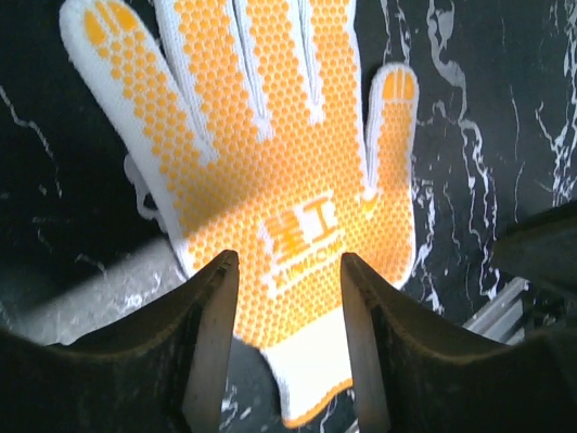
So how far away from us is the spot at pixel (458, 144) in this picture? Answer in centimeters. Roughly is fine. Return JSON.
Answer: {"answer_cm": 25}
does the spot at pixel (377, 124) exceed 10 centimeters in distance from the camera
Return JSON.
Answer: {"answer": true}
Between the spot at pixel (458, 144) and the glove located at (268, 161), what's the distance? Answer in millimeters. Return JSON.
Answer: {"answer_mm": 136}
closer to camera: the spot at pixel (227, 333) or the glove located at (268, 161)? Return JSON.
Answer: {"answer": "spot at pixel (227, 333)"}
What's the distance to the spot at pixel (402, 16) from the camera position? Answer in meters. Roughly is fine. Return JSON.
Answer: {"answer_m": 0.21}
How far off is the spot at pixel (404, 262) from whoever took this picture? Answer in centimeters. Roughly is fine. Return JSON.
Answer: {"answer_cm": 23}
